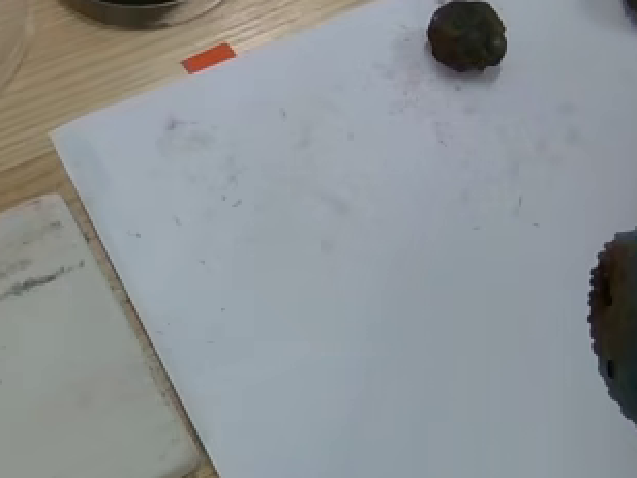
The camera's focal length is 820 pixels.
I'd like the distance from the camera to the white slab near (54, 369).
24.0 centimetres

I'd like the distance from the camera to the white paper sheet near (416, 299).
27.9 centimetres

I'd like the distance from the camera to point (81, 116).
29.4 centimetres

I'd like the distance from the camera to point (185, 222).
28.0 centimetres

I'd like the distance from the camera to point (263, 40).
31.9 centimetres

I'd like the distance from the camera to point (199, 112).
30.1 centimetres

